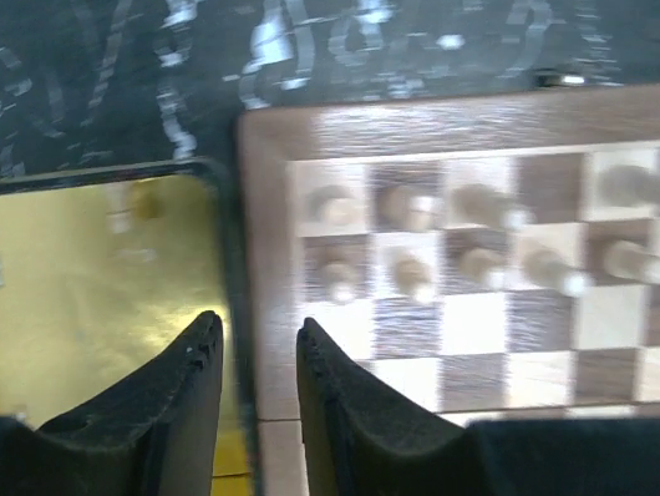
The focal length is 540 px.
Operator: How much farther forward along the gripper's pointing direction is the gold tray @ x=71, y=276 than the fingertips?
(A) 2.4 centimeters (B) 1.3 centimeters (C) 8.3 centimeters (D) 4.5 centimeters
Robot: C
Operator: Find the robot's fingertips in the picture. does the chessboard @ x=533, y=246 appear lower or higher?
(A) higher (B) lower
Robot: A
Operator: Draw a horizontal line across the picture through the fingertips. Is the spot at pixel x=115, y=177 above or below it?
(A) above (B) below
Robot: A
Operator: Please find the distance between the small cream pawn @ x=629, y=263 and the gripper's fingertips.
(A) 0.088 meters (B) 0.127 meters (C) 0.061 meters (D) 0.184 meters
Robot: D
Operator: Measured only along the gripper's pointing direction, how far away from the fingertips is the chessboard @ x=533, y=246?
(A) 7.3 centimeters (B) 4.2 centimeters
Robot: A
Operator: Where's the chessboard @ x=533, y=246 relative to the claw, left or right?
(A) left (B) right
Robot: B
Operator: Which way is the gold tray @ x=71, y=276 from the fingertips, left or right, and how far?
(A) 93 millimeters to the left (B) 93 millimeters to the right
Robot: A
